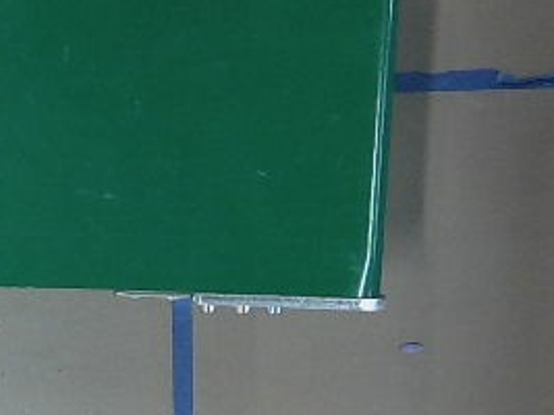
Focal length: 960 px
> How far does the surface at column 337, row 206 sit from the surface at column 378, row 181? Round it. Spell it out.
two centimetres
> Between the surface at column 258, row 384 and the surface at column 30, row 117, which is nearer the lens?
the surface at column 30, row 117
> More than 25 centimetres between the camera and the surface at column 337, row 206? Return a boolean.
true
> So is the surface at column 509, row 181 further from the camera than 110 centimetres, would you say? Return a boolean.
false
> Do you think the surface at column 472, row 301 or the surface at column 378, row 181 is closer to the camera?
the surface at column 378, row 181
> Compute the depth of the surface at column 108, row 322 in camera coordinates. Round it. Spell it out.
forty-seven centimetres
